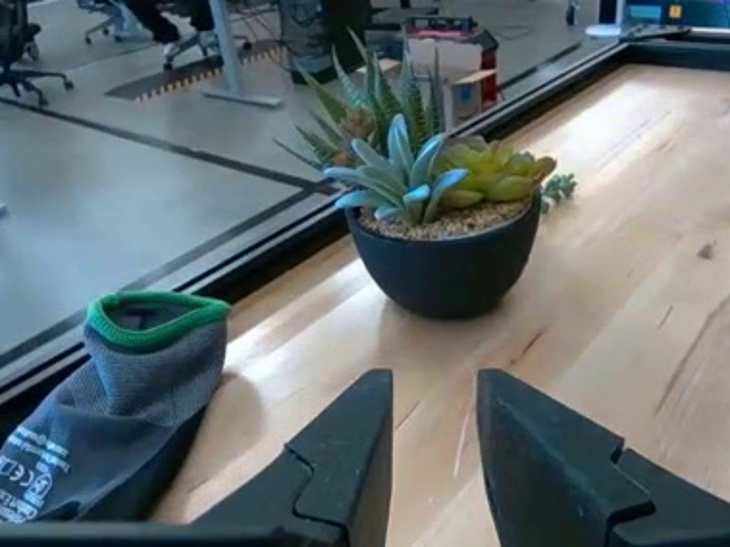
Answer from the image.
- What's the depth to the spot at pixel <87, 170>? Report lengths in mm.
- 3107 mm.
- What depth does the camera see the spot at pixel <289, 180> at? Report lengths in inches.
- 105.6 in.
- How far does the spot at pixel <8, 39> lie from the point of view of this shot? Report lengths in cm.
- 426.8 cm.
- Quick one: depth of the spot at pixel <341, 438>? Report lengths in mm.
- 77 mm.
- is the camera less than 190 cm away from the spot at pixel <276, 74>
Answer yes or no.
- No.
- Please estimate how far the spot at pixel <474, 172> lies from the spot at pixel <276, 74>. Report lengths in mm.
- 4075 mm.
